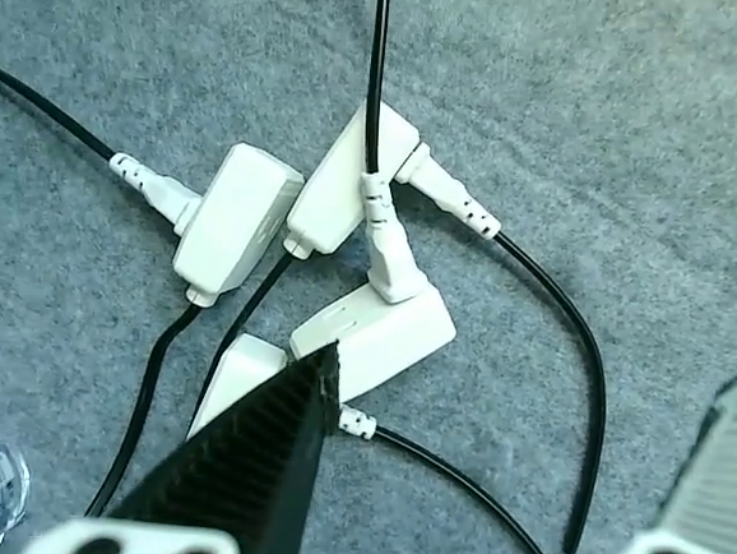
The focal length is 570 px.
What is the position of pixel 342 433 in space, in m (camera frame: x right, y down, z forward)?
(-0.010, 0.059, 0.217)

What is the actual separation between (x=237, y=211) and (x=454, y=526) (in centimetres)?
13.9

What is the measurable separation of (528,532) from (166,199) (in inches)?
6.86

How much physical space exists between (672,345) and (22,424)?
9.84 inches

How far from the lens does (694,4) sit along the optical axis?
0.609 ft

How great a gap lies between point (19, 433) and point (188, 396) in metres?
0.075

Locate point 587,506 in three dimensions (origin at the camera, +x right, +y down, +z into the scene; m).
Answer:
(0.077, 0.081, 0.203)

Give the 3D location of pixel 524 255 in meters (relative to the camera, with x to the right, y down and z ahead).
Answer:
(0.052, -0.007, 0.193)

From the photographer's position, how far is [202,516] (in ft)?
0.269

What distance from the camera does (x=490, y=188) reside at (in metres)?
0.200

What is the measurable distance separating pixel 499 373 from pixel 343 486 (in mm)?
73

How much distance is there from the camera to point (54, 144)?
8.70 inches

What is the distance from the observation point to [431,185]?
0.180m

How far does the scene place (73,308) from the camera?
0.227m

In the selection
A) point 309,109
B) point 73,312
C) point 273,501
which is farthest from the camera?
point 73,312

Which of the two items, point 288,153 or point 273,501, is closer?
point 273,501

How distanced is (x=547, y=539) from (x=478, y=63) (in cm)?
17.0

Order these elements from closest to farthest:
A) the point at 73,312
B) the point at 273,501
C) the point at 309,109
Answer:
the point at 273,501 < the point at 309,109 < the point at 73,312

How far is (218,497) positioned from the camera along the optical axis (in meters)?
0.086

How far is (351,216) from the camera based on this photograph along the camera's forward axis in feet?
0.584

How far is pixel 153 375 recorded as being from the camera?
0.222 metres

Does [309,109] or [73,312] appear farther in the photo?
[73,312]
